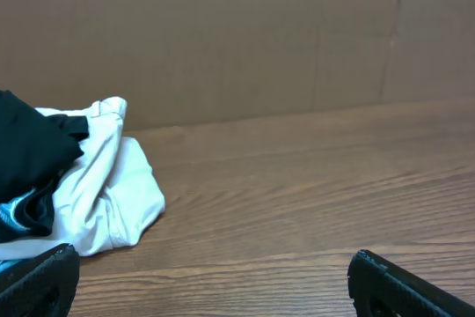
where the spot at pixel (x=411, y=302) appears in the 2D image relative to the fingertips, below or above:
below
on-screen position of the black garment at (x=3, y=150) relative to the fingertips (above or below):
above
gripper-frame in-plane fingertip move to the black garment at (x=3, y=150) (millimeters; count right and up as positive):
[-224, -50]
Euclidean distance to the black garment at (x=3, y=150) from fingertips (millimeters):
304
